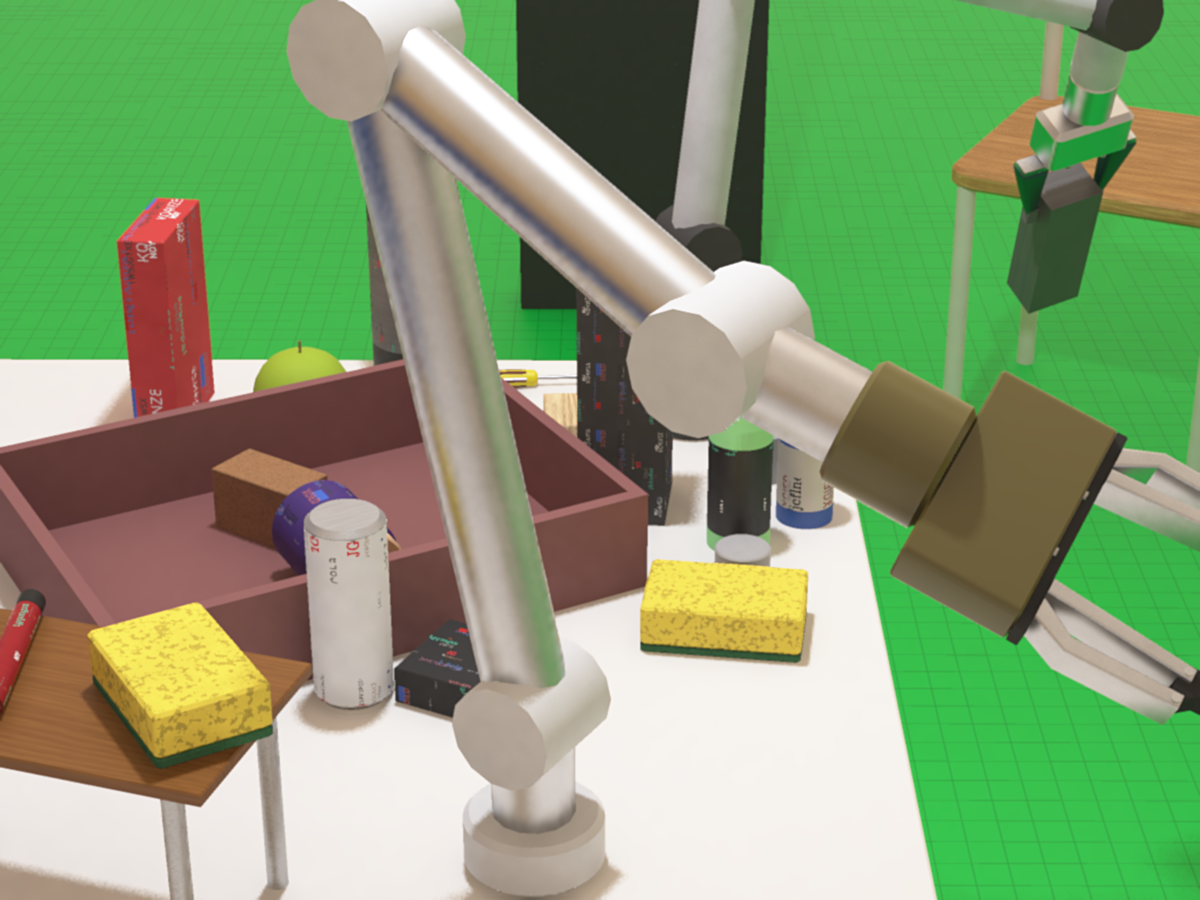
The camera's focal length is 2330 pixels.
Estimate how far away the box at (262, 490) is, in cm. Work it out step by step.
Actual size ≈ 6.3 cm
Edge pixels: (247, 537), (274, 457)
Apparent size = √((274 - 247)² + (537 - 457)²) = 84 px
Distance from the camera = focal length × actual size / apparent size = 2330 × 6.3 / 84 = 174.8 cm
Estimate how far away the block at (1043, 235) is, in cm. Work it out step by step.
Actual size ≈ 6.4 cm
Edge pixels: (1018, 229), (1089, 247)
Apparent size = √((1089 - 1018)² + (247 - 229)²) = 73 px
Distance from the camera = focal length × actual size / apparent size = 2330 × 6.4 / 73 = 204.3 cm
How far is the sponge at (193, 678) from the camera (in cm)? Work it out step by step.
Actual size ≈ 8.0 cm
Edge pixels: (110, 704), (250, 662)
Apparent size = √((250 - 110)² + (704 - 662)²) = 146 px
Distance from the camera = focal length × actual size / apparent size = 2330 × 8.0 / 146 = 127.7 cm
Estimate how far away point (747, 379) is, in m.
1.076
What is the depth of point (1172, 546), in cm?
332.2
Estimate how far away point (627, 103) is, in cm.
393.7
